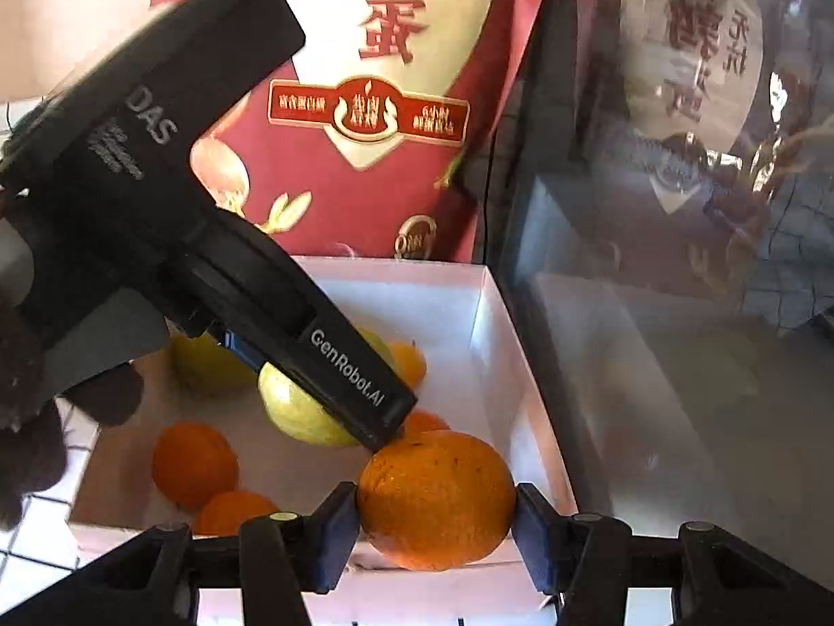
Distance, the red fruit bag at (x=413, y=5) to the box at (x=479, y=384)? (in mm) Reply in plain English.
Between the red fruit bag at (x=413, y=5) and the box at (x=479, y=384), the distance is 232mm.

I need to know which of the red fruit bag at (x=413, y=5) and the big orange at (x=436, y=493) is farther from the camera. Reply in plain English.
Comparing the big orange at (x=436, y=493) and the red fruit bag at (x=413, y=5), the more distant object is the red fruit bag.

Find the true width of the big orange at (x=436, y=493). (in mm) Reply in plain English.
The real width of the big orange at (x=436, y=493) is roughly 38mm.

